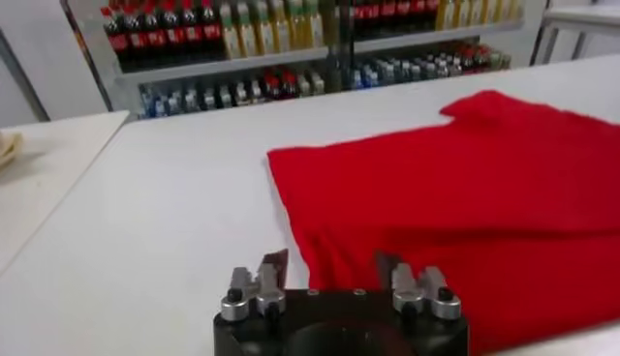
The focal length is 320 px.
**Question:** How far off is the surface at (x=275, y=81) from whoever took this picture?
A) 522.0 centimeters
B) 274.0 centimeters
C) 143.9 centimeters
**Answer:** C) 143.9 centimeters

**Question:** Say the depth of the surface at (x=105, y=77).
A) 194.6 centimeters
B) 310.7 centimeters
C) 121.9 centimeters
D) 76.3 centimeters
**Answer:** C) 121.9 centimeters

**Question:** Give me the range from the camera to the surface at (x=405, y=76).
A) 534.5 centimeters
B) 152.7 centimeters
C) 285.7 centimeters
**Answer:** B) 152.7 centimeters

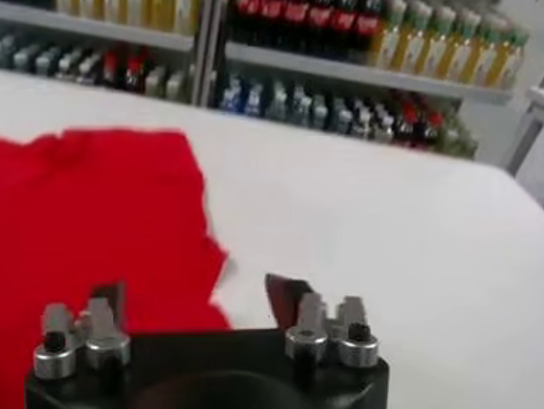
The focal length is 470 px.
**Question:** How far off is the surface at (x=428, y=30) from whoever took this picture?
A) 244.5 centimeters
B) 143.5 centimeters
**Answer:** B) 143.5 centimeters

**Question:** Say the depth of the surface at (x=369, y=55).
A) 92.2 centimeters
B) 147.1 centimeters
**Answer:** B) 147.1 centimeters

**Question:** Give me the range from the camera to the surface at (x=488, y=244).
A) 36.7 centimeters
B) 53.0 centimeters
C) 17.6 centimeters
D) 25.4 centimeters
**Answer:** B) 53.0 centimeters

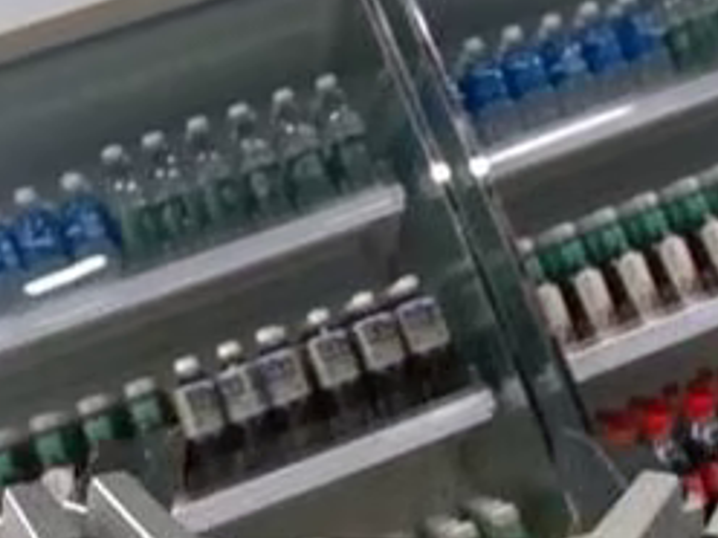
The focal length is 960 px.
**Question:** How far off is the surface at (x=322, y=41) from whoever took this picture?
A) 351.6 centimeters
B) 80.7 centimeters
C) 168.4 centimeters
**Answer:** C) 168.4 centimeters

**Question:** Say the depth of the surface at (x=528, y=441).
A) 283.1 centimeters
B) 29.9 centimeters
C) 133.8 centimeters
D) 63.3 centimeters
**Answer:** C) 133.8 centimeters

**Question:** Give me the range from the camera to the surface at (x=609, y=267).
A) 88.8 centimeters
B) 150.4 centimeters
**Answer:** B) 150.4 centimeters

